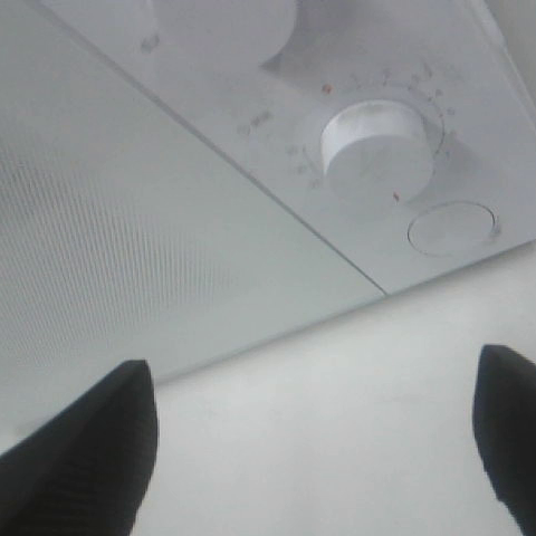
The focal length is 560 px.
the round button located at (450, 229) z-depth: 0.23 metres.
the round button located at (450, 229) left-right relation to gripper: Right.
